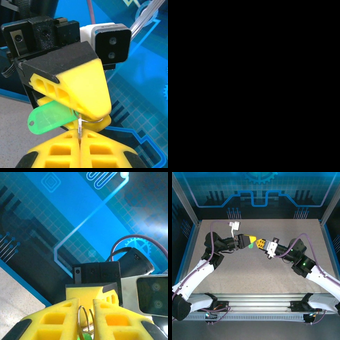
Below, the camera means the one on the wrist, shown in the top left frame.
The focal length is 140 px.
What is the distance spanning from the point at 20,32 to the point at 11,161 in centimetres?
47.9

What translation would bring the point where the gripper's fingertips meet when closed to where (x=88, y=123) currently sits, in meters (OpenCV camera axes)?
(0.005, -0.009, 0.000)

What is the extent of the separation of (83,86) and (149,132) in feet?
2.016

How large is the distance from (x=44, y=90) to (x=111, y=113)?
694 mm

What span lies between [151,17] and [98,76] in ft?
2.783

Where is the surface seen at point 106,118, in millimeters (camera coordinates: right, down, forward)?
(16, 25, 97)

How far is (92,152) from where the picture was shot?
72 mm

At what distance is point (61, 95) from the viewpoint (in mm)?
93

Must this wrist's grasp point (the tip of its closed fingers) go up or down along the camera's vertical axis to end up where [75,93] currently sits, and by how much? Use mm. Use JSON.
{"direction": "up", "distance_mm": 30}

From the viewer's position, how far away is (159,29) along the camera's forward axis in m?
0.717

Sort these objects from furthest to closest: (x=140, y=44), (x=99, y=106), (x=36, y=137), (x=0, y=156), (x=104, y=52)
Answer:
(x=140, y=44) → (x=36, y=137) → (x=0, y=156) → (x=104, y=52) → (x=99, y=106)

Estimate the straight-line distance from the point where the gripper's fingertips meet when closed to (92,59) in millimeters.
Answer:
54

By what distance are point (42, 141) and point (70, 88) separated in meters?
0.586

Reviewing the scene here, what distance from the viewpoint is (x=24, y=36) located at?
11.8 centimetres

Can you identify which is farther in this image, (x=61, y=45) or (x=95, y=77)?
(x=61, y=45)

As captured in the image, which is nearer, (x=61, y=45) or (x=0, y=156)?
(x=61, y=45)

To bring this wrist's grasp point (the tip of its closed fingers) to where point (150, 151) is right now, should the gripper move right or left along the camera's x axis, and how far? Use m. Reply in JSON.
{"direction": "right", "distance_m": 0.275}

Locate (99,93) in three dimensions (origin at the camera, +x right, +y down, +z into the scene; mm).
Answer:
(10, 7, 90)

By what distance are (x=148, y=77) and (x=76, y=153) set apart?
2.285 feet

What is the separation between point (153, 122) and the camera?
1.956ft

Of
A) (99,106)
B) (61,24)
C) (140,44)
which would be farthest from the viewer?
(140,44)

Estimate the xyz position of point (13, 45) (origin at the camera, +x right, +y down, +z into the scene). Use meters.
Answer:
(-0.061, -0.034, 0.116)

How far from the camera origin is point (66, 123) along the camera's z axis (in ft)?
0.328

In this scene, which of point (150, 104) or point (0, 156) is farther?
point (150, 104)

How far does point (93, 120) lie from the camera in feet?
0.303

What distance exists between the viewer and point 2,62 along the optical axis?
622 mm

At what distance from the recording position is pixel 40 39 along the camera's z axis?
0.392ft
